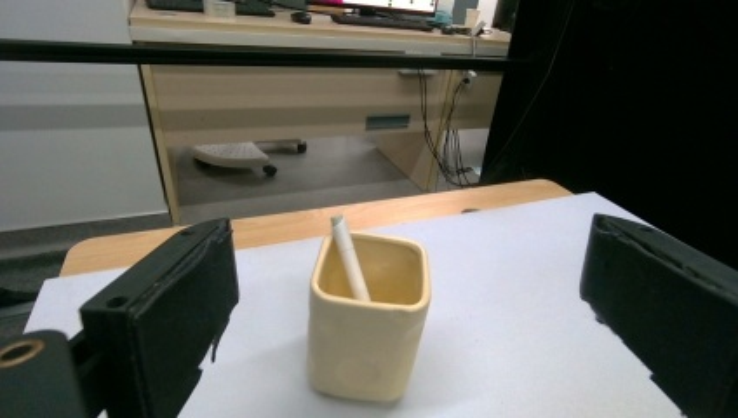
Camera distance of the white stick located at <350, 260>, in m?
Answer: 0.290 metres
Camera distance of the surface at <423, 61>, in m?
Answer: 1.206 metres
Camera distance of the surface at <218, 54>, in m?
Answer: 0.962 metres
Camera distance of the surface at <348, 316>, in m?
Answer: 0.245 metres
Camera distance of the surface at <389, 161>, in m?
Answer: 2.186 metres
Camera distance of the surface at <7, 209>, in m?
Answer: 1.211 metres
